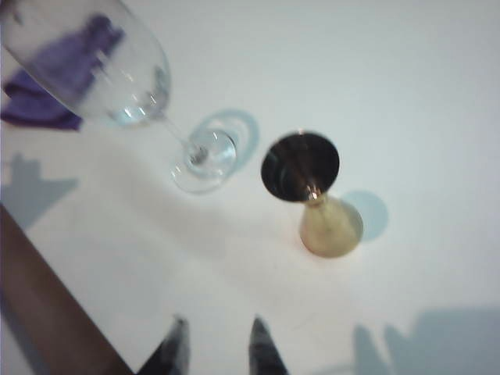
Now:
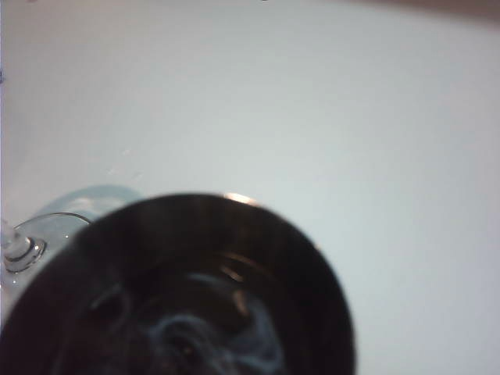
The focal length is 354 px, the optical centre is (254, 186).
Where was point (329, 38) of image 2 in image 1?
out of view
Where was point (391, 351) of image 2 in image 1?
[406, 175]
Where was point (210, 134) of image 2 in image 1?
[285, 57]
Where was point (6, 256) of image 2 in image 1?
[190, 156]
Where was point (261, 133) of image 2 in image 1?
[321, 49]
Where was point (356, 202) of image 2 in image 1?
[390, 92]
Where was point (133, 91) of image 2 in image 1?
[221, 29]
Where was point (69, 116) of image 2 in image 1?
[184, 60]
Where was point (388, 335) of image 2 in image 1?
[406, 167]
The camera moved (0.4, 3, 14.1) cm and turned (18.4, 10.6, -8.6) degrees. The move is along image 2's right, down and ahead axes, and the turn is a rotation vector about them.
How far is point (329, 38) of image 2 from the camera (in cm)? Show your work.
Match in image 1: out of view, so can't triangulate
Depth by eye: about 35.1 cm
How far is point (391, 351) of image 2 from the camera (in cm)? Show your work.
Match in image 1: (406, 175)
Lens distortion: small
With the camera's turn undone = (406, 175) rotated by (-18.4, -10.6, 8.6) degrees = (330, 307)
Shift in x = 330 - 391 = -61 px
Pixels from centre = 330 - 254 = 76 px
Depth = (focal length * move right - pixels from centre * move ahead) / shift = (354 * 0.4 - 76 * 14.1) / (-61) = (141.6 - 1071.6) / (-61) = -930 / (-61) = 15.2 cm
